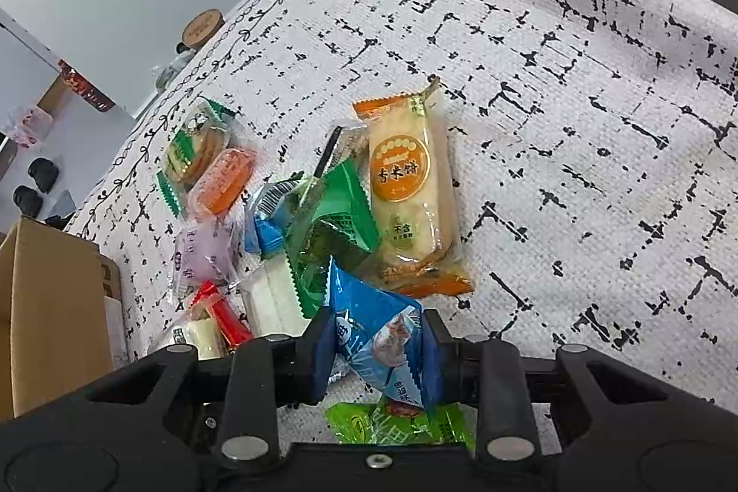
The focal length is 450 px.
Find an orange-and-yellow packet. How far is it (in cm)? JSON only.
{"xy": [415, 262], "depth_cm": 18.8}
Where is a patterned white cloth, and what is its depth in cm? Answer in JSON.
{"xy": [650, 163], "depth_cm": 17.2}
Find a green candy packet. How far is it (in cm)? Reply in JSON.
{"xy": [334, 223], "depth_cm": 18.2}
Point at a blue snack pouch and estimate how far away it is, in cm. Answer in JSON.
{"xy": [378, 324], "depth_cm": 13.1}
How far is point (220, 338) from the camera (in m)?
0.231
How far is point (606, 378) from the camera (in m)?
0.076
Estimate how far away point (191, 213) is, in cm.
30.4
